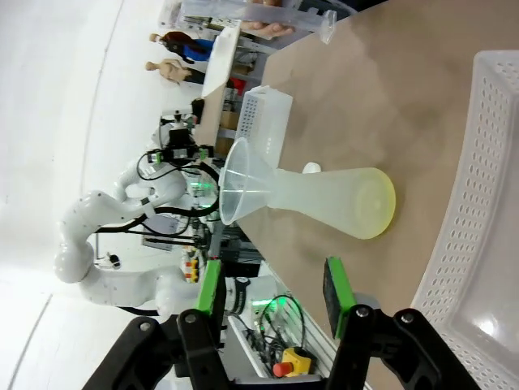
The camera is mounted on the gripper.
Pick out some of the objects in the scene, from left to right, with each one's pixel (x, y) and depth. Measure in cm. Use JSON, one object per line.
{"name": "plastic funnel", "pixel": [246, 180], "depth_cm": 30.4}
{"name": "white plastic basket", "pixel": [265, 110], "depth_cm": 69.7}
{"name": "white perforated bin", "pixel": [469, 288], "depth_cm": 24.8}

